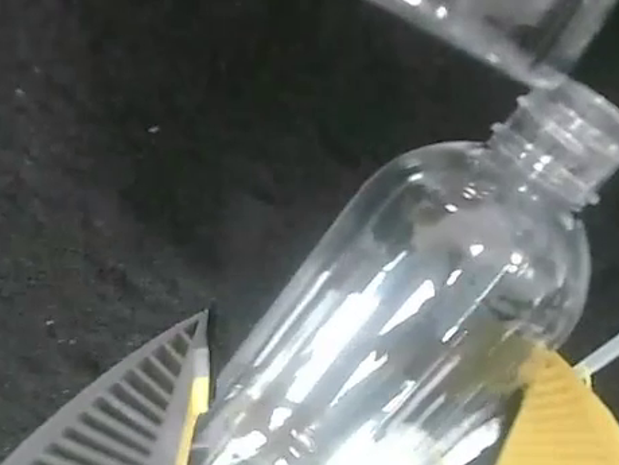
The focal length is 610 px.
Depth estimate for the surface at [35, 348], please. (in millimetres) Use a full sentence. In this image, the depth of the surface at [35, 348] is roughly 142 mm.
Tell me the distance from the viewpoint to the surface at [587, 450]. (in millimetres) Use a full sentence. The distance from the camera to the surface at [587, 450] is 95 mm.
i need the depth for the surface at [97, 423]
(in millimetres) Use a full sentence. The photo places the surface at [97, 423] at a depth of 94 mm.
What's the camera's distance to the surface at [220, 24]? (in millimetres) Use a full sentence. The surface at [220, 24] lies at roughly 116 mm from the camera.
